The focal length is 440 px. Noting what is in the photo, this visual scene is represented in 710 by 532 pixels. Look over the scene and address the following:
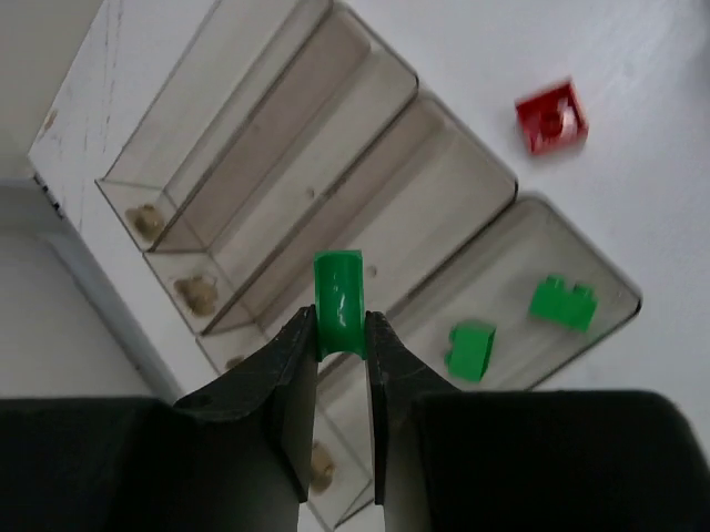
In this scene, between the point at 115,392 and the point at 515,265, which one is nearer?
the point at 515,265

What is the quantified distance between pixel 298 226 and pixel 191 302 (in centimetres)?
10.1

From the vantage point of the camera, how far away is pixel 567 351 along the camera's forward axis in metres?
0.265

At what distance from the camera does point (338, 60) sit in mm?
320

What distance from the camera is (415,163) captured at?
0.299 meters

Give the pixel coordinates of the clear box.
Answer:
(444,177)

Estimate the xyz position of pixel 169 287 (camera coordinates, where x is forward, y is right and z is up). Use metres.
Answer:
(0.331, -0.145, -0.012)

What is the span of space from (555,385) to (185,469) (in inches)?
10.46

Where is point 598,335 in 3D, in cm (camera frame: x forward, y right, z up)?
(25.7, 14.4, -3.8)

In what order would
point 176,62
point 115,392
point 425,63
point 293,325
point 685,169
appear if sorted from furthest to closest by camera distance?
point 115,392 > point 176,62 > point 425,63 > point 685,169 > point 293,325

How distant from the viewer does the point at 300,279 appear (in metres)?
0.343

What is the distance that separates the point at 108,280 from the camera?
0.444 meters

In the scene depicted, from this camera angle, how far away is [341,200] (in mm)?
325

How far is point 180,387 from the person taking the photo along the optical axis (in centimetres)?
41.0

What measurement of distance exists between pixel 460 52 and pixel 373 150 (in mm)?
85

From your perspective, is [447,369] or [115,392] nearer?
[447,369]

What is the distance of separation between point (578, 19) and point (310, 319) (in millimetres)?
248

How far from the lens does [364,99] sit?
1.027 ft
